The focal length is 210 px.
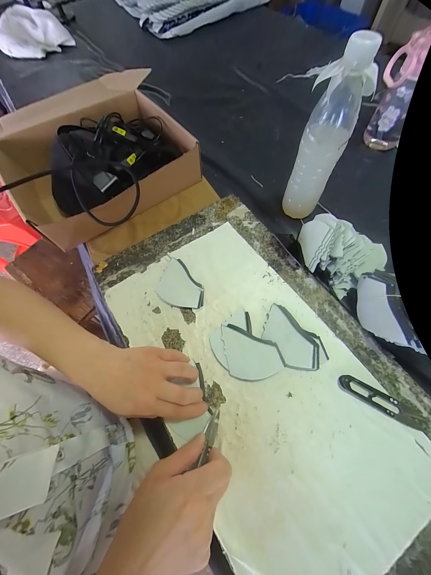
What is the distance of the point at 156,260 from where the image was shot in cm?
36.3

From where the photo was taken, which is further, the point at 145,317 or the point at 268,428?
the point at 145,317

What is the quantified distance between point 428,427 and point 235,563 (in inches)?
10.57

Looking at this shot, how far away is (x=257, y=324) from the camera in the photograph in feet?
1.022

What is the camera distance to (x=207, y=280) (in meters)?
0.344

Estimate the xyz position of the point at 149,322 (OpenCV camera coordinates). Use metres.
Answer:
(-0.101, 0.053, 0.320)

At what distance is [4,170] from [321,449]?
74.5 centimetres

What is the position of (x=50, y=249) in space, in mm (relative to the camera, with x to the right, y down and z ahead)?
(-540, -126, 683)

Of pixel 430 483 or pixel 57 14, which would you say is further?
pixel 57 14

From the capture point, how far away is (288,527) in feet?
0.733

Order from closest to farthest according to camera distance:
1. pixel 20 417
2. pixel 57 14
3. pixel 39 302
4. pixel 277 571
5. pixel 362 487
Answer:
1. pixel 20 417
2. pixel 277 571
3. pixel 362 487
4. pixel 39 302
5. pixel 57 14

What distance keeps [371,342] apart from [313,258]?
0.145 metres

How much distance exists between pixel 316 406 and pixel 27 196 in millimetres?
656

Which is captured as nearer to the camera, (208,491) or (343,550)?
(208,491)

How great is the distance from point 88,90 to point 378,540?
44.77 inches

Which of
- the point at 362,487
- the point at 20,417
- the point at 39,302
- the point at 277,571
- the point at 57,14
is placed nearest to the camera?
the point at 20,417

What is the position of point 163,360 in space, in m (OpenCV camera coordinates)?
(-0.064, 0.089, 0.257)

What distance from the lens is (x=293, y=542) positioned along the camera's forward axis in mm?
219

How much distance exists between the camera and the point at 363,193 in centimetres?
56.1

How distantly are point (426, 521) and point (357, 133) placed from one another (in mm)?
697

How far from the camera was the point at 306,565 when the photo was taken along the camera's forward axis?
0.212 m

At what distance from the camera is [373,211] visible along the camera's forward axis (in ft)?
1.975

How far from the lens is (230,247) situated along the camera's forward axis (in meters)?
0.368
